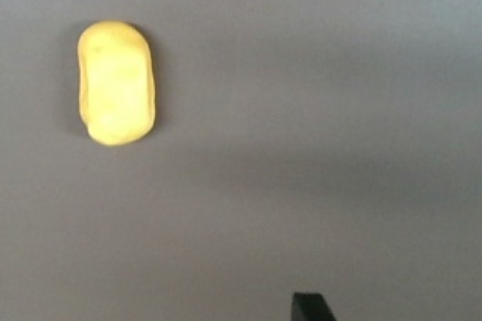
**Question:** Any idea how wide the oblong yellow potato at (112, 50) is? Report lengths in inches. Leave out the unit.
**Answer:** 2.1

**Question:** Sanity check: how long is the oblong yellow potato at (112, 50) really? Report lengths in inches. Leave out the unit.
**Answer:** 3.4

